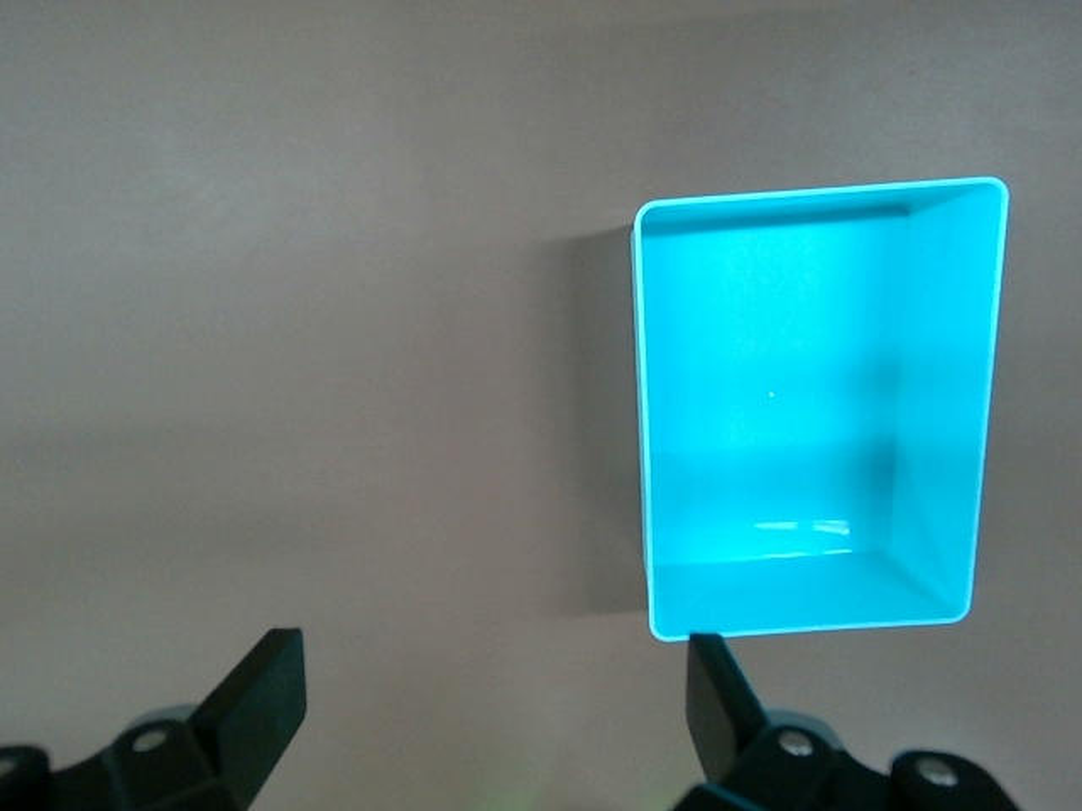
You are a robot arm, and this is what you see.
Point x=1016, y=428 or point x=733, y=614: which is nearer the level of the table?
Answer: point x=1016, y=428
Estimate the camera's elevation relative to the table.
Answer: ~21 inches
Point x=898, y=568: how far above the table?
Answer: ~1 inch
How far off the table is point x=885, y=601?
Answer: ~3 inches
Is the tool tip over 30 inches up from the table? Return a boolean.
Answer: false
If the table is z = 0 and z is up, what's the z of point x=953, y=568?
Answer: ~3 inches
